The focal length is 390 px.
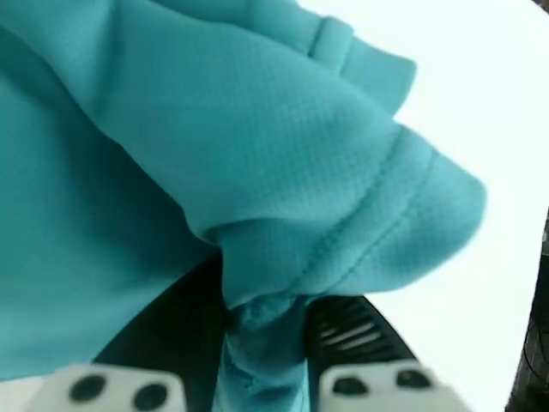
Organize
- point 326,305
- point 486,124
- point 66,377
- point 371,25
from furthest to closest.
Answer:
point 486,124
point 371,25
point 326,305
point 66,377

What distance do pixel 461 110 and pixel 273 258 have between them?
9.31 inches

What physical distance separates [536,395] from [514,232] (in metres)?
1.550

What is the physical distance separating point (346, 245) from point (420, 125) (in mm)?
193

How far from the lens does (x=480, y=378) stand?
0.977ft

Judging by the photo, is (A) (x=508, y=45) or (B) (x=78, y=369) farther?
(A) (x=508, y=45)

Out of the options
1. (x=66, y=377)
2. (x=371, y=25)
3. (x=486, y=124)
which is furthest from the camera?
(x=486, y=124)

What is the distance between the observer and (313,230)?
3.73 inches

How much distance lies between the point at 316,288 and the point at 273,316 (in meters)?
0.016

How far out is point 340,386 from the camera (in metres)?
0.076

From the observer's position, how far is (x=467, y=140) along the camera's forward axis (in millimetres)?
281

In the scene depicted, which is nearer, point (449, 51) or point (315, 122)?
point (315, 122)

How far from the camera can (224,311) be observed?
0.109m

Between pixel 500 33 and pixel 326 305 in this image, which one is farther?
pixel 500 33

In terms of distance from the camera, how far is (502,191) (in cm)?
30.1

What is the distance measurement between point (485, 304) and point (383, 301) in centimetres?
10.1

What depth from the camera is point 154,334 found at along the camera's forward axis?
9.1 centimetres

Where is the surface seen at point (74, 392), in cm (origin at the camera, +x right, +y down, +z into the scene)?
(-3.8, 3.4, 7.1)

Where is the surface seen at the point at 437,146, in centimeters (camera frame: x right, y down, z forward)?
(10.6, -4.1, 26.7)

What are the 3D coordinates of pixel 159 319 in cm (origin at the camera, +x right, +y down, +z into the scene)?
(-3.0, 2.8, 9.6)

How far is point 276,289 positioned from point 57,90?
88 millimetres

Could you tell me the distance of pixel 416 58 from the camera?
25.5 centimetres

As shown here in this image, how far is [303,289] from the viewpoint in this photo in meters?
0.098
